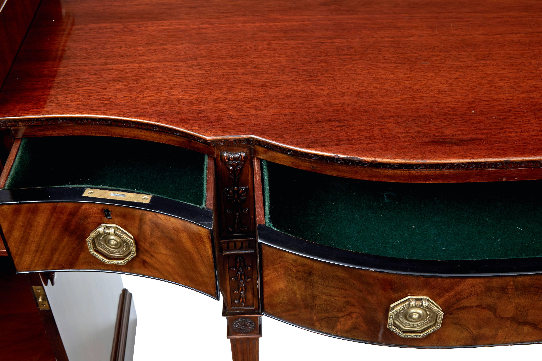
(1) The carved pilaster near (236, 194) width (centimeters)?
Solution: 3.8cm
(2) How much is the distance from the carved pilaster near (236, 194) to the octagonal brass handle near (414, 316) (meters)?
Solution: 0.230m
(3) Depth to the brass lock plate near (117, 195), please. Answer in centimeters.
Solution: 86.1cm
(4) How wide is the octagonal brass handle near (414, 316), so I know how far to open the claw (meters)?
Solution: 0.059m
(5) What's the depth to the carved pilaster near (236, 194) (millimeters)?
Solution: 890mm
